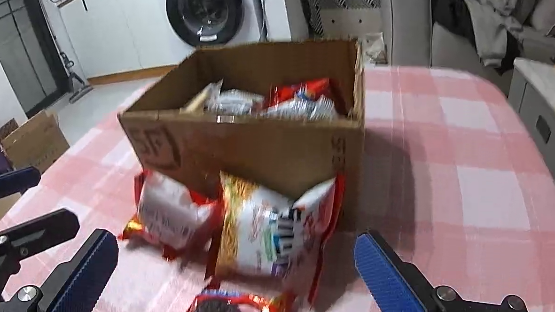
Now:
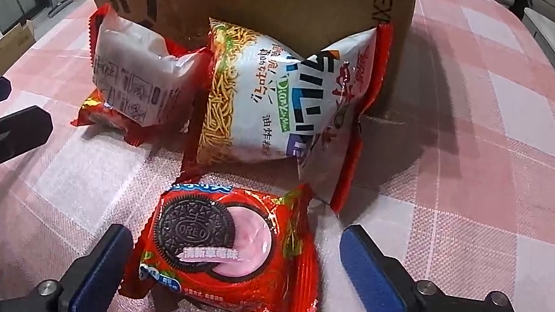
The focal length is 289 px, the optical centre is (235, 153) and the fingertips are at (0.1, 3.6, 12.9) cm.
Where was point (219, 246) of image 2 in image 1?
out of view
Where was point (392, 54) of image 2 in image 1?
[347, 192]
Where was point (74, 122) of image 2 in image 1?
[119, 237]
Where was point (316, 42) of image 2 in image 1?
[294, 189]
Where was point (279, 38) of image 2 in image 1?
[269, 186]
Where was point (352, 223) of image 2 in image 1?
out of view
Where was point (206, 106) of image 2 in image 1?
[220, 241]
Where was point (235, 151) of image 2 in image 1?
[240, 270]
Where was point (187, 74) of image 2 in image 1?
[206, 220]
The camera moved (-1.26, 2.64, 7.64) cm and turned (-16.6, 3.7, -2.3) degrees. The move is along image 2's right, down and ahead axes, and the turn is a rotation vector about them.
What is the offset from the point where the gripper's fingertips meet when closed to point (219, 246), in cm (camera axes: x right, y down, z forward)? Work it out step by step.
Same point in image 1: out of view, so can't triangulate
Estimated depth ~ 11.4 cm
Right of the camera = (x - centre x) * depth / focal length = (219 - 235) * 11.4 / 289 = -0.6 cm
Down from the camera = (y - centre y) * depth / focal length = (246 - 153) * 11.4 / 289 = 3.7 cm
Offset = (right, down, depth) - fingertips = (-0.6, 3.7, 11.4) - (0.1, 3.6, 12.9) = (-0.7, 0.1, -1.5) cm
Between the fingers? yes
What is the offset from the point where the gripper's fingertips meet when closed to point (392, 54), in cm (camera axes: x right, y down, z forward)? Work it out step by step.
Same point in image 1: (347, 192)
Lens distortion: too large to triangulate
Estimated depth ~ 13.8 cm
Right of the camera ~ 8.8 cm
Down from the camera ~ -5.6 cm
Offset = (right, down, depth) - fingertips = (8.8, -5.6, 13.8) - (0.1, 3.6, 12.9) = (8.7, -9.2, 0.9) cm
Between the fingers? no
